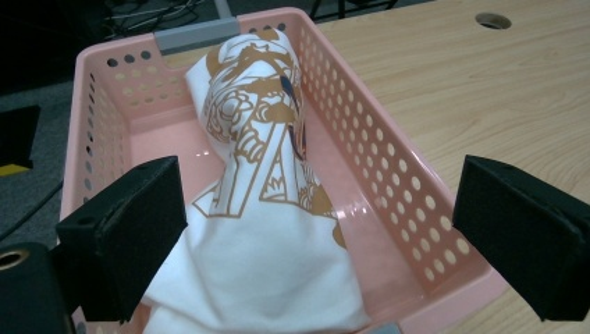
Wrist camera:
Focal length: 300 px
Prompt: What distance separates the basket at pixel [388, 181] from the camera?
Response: 224mm

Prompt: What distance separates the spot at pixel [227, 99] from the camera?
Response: 215mm

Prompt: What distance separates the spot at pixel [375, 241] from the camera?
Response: 240mm

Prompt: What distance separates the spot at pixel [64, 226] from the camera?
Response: 58mm

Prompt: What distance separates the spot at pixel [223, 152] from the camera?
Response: 270mm

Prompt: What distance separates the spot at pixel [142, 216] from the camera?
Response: 73mm

